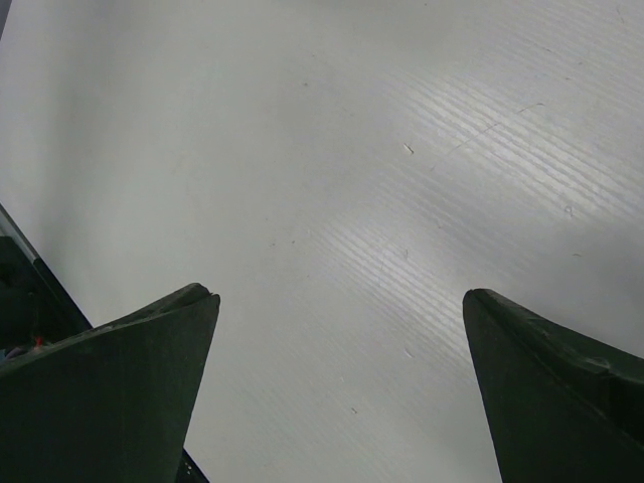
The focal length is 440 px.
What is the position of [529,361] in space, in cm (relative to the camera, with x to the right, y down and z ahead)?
(4.8, 2.8, 9.7)

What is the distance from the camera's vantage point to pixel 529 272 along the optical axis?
0.225m

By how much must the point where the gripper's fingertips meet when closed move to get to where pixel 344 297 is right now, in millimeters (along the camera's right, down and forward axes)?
(9, 19, 135)

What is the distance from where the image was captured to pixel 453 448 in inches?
9.77

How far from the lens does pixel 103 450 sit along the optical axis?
0.082 meters

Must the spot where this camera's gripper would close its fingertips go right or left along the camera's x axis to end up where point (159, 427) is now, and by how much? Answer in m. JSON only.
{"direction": "left", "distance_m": 0.045}

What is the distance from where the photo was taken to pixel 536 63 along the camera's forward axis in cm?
22.1

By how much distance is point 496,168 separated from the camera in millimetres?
233

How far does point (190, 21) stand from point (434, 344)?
312 mm

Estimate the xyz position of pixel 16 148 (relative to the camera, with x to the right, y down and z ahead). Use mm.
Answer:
(-342, -105, 502)

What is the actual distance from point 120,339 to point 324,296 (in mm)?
204

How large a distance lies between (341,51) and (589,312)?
0.214m

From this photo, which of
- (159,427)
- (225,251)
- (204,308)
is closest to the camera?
(159,427)

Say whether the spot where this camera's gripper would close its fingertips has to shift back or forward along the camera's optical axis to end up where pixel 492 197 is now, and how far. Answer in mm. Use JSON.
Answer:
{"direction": "forward", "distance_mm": 86}

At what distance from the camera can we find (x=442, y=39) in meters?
0.248

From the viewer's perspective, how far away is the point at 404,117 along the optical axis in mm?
261

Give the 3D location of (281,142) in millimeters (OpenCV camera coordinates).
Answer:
(-28, -70, 310)

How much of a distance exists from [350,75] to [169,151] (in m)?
0.175

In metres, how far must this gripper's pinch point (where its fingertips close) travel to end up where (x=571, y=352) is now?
0.078

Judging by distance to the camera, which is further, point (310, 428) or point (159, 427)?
point (310, 428)

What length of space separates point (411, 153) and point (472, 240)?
0.210ft

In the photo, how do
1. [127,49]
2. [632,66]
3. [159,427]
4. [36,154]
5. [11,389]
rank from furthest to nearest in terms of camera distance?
[36,154] → [127,49] → [632,66] → [159,427] → [11,389]

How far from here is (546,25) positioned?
0.218 meters

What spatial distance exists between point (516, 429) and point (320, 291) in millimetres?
197

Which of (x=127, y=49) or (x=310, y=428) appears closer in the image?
(x=310, y=428)

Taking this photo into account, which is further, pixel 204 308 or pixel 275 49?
pixel 275 49

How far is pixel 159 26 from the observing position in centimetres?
37.5
